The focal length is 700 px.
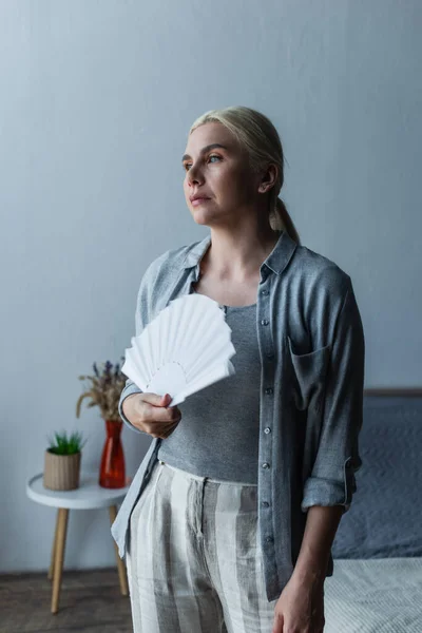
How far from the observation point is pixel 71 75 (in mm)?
2482

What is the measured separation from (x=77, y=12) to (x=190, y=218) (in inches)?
32.4

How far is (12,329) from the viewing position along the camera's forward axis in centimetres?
257

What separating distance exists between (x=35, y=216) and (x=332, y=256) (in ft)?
3.68

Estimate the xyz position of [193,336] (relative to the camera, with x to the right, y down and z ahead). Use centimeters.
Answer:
(-3, 3, 112)

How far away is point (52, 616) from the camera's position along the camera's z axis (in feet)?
7.91

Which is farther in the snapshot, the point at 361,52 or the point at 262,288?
the point at 361,52

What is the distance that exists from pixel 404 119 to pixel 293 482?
1.89 metres

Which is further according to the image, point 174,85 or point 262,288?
point 174,85

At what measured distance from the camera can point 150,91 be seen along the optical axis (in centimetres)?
252

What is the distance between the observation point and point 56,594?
241 centimetres

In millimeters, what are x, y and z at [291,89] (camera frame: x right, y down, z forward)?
(299, -841, 2578)

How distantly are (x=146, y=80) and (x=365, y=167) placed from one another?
88 centimetres

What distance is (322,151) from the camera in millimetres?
2619

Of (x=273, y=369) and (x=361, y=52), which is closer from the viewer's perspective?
(x=273, y=369)

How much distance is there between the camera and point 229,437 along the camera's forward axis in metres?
1.15

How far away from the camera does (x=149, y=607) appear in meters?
1.17

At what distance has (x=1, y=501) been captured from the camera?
2619 millimetres

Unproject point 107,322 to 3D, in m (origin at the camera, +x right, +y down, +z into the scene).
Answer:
(-0.39, 0.02, 2.61)

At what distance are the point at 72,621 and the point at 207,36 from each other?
2115 millimetres

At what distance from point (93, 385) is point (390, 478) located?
1.10 metres
